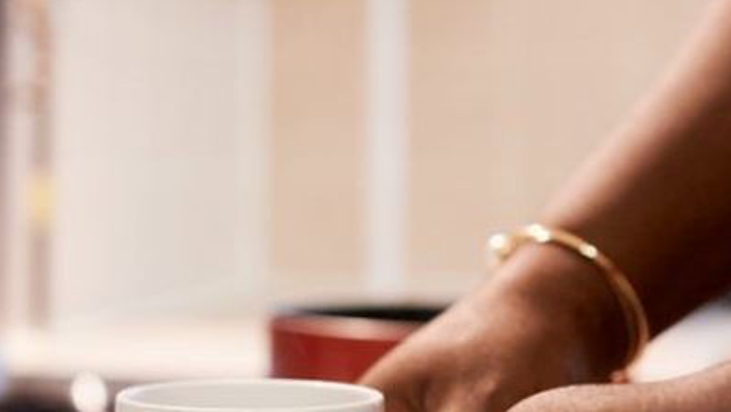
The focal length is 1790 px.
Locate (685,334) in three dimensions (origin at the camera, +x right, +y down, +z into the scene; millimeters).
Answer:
(442, 178, 2467)

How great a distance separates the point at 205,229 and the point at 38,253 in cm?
72

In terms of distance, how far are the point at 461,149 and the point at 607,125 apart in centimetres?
27

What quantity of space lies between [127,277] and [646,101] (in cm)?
175

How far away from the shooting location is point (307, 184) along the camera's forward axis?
3228 mm

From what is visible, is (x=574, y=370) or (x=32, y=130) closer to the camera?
(x=574, y=370)

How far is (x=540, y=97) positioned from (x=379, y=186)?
33 centimetres

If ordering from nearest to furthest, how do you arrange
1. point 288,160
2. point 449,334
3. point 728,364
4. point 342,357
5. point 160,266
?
1. point 728,364
2. point 449,334
3. point 342,357
4. point 160,266
5. point 288,160

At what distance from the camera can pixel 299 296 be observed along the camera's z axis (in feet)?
10.4

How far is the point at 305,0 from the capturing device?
319 cm

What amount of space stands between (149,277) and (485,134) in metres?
0.81

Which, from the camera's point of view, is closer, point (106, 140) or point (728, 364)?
point (728, 364)

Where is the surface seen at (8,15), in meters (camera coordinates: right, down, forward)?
(-0.41, -0.22, 2.04)

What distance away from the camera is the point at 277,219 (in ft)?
10.6

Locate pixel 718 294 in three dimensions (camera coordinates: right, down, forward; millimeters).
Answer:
(170, 42, 860)

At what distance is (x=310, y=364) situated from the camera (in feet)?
3.44

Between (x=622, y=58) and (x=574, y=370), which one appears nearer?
(x=574, y=370)

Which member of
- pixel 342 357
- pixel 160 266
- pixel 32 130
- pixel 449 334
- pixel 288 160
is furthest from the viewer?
pixel 288 160

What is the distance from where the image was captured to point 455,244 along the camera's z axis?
10.6ft

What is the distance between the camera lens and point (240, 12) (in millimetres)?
3117

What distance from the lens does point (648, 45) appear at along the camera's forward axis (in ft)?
10.4

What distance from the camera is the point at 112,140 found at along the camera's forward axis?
246 cm

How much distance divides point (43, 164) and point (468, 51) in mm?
1169
